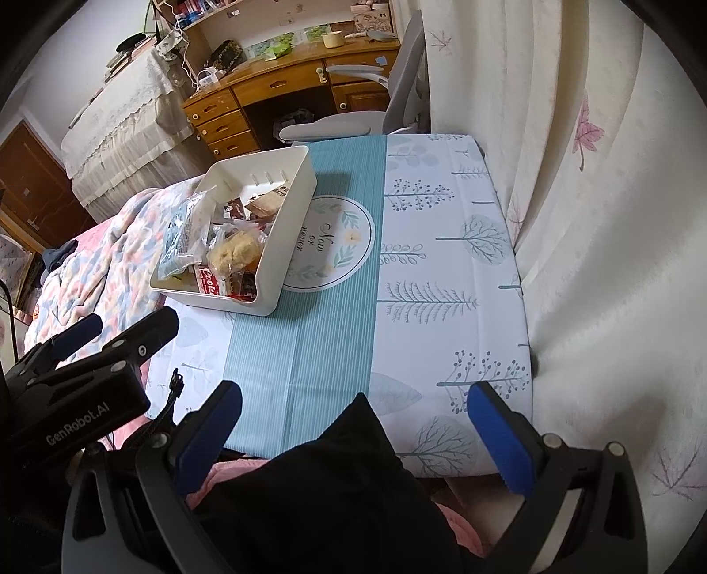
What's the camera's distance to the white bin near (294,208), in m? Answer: 0.416 meters.
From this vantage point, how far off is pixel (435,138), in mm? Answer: 511 millimeters.
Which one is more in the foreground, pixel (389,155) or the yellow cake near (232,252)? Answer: The yellow cake near (232,252).
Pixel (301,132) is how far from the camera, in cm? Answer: 56.9 centimeters.
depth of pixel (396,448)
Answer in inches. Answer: 12.0 inches.
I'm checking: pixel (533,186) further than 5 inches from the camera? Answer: Yes.
